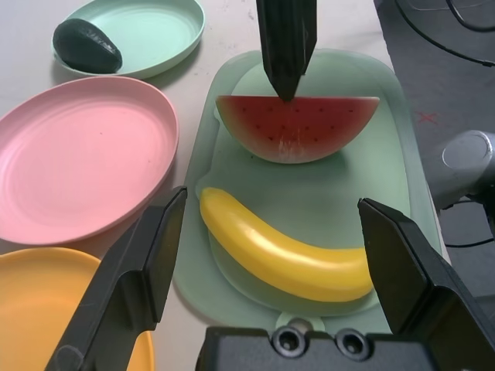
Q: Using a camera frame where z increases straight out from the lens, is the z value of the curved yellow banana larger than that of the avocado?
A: no
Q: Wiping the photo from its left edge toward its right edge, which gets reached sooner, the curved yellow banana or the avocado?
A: the avocado
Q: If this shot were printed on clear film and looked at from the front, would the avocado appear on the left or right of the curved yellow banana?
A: left
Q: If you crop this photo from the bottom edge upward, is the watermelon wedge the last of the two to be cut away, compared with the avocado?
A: no
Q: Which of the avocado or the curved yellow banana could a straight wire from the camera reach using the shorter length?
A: the curved yellow banana
